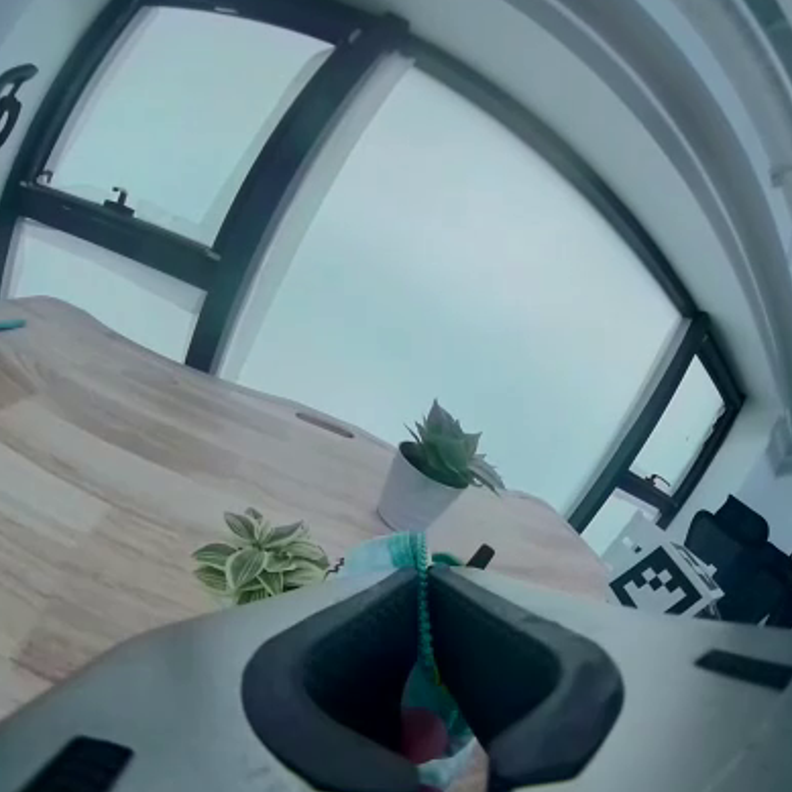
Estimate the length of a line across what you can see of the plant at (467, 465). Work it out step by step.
Physical span ~ 13.6 cm
Edge pixels: (416, 428), (500, 489)
Apparent span = sqrt((500 - 416)**2 + (489 - 428)**2) = 104 px
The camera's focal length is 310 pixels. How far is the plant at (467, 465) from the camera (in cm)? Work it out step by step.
Distance from the camera = focal length * physical span / apparent span = 310 * 13.6 / 104 = 40.5 cm
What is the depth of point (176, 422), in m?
0.345
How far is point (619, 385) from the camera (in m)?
1.207
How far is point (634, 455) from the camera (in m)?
1.278
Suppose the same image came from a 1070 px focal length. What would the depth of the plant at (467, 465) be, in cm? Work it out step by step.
Distance from the camera = focal length * physical span / apparent span = 1070 * 13.6 / 104 = 139.9 cm
